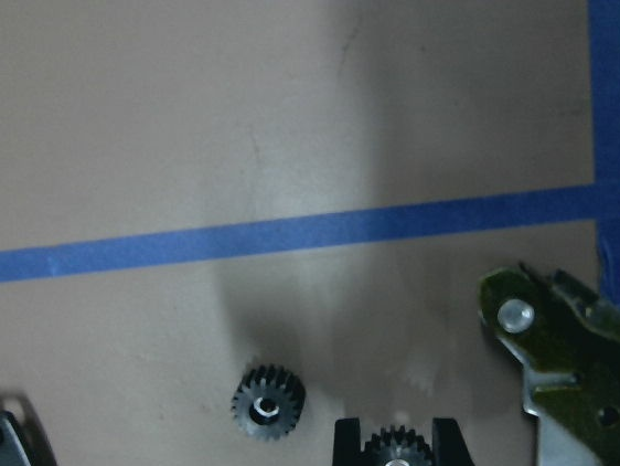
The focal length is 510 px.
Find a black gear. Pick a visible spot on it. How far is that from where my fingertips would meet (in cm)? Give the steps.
Where the fingertips would meet: at (395, 450), depth ~ 16.0 cm
Black gear: at (268, 400), depth ~ 16.0 cm
Forward = object depth - fingertip depth = 16.0 - 16.0 = 0.0 cm
Right of the fingertips ~ -4.0 cm
Down from the fingertips ~ -1.6 cm
Total distance = sqrt(forward**2 + right**2 + down**2) = sqrt(0.0**2 + (-4.0)**2 + (-1.6)**2) = 4.3 cm
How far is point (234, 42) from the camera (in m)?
0.143
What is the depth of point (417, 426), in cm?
16.8
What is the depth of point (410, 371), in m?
0.163
